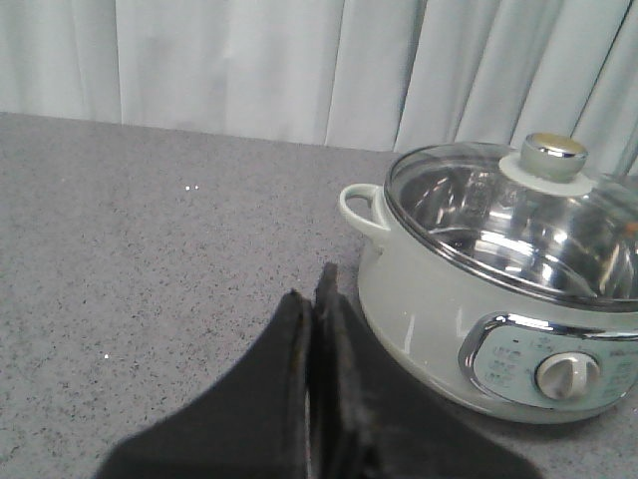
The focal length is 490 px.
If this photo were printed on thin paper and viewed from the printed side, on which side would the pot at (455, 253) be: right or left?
right
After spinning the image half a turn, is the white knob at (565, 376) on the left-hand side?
yes
